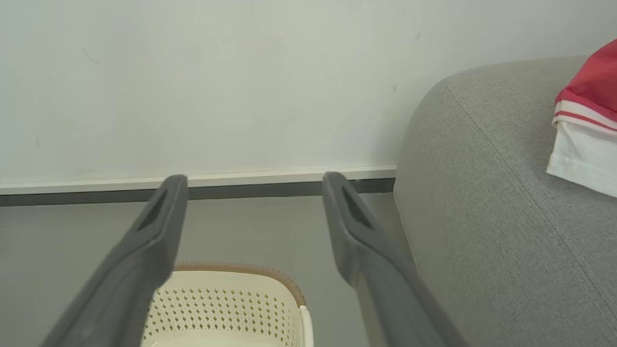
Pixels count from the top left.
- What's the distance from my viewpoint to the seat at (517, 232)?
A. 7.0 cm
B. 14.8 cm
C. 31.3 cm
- C
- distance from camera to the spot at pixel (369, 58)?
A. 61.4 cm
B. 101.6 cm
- A
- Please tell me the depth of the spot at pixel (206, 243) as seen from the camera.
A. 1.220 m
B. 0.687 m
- B
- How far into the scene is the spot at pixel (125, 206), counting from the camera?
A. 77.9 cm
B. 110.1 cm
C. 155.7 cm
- A
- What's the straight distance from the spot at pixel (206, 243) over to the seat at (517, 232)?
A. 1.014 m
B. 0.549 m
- B
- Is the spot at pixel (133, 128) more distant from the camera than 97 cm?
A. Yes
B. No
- B
